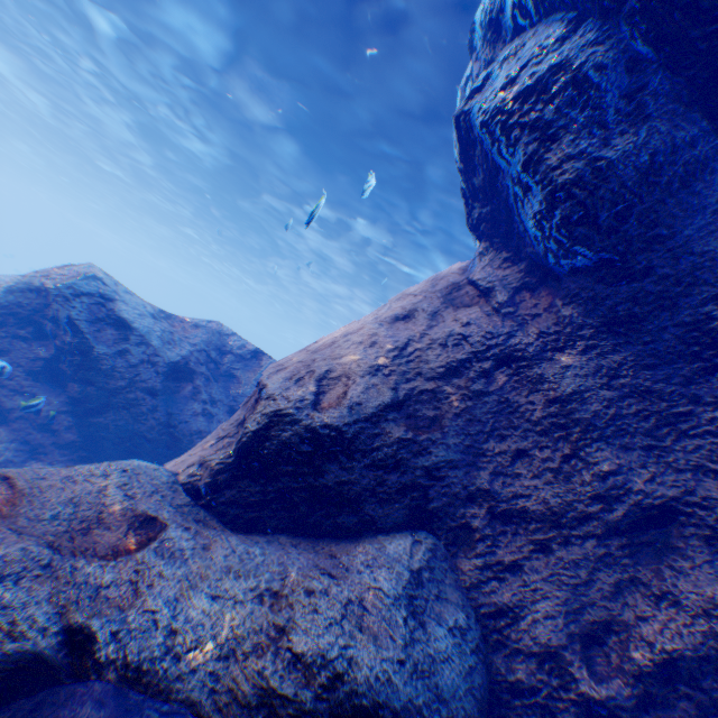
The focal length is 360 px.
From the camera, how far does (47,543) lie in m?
3.05

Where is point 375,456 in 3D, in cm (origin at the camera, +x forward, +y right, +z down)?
(378, 17, 102)

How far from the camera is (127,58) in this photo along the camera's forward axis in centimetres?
1305

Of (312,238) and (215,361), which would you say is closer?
(215,361)

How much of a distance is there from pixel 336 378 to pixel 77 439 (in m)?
5.82

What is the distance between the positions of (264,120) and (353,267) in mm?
9368

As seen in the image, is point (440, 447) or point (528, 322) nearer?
point (440, 447)

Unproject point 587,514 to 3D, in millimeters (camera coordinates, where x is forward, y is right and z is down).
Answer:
(3512, 2233, 1520)

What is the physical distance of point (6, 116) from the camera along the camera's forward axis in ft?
86.5

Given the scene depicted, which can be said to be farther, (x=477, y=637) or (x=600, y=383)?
(x=600, y=383)

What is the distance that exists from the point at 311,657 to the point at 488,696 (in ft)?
6.33

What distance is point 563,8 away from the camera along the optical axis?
334 cm

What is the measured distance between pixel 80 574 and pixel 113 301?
489 cm

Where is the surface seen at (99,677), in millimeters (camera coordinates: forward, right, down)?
(2508, -1814, 2222)

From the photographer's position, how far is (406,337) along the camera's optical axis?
451cm

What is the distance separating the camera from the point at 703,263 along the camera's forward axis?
10.8 ft

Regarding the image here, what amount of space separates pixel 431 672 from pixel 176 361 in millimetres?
6342

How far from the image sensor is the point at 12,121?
26.8 metres

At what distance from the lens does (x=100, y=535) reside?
3.30 meters

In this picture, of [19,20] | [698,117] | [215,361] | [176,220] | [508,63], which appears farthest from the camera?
[176,220]

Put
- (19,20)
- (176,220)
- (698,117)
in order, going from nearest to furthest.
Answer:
(698,117), (19,20), (176,220)

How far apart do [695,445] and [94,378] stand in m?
8.35

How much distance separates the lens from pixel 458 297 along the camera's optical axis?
4793 mm
